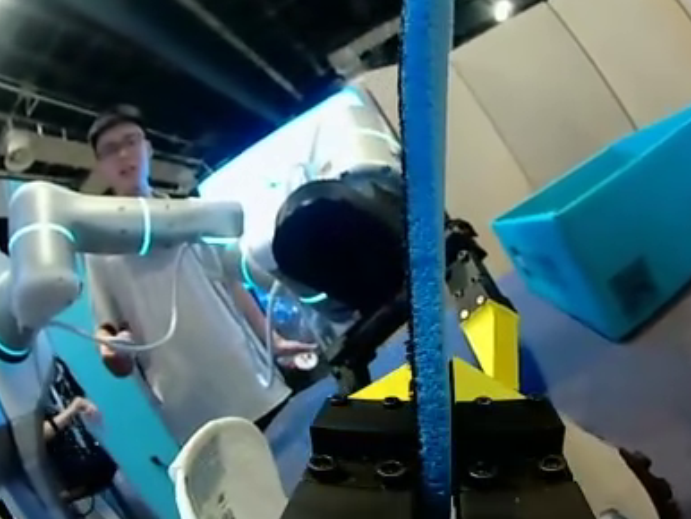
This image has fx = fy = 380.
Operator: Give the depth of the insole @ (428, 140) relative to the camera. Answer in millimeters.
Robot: Approx. 58 mm.
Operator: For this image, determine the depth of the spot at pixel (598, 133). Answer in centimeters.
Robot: Approx. 182.4 cm.
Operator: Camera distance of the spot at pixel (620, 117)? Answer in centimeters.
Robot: Approx. 174.8 cm.
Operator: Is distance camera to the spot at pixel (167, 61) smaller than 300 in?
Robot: Yes.
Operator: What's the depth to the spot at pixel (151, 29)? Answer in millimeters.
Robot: Approx. 3724 mm.
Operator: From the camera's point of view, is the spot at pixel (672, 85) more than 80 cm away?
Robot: Yes.
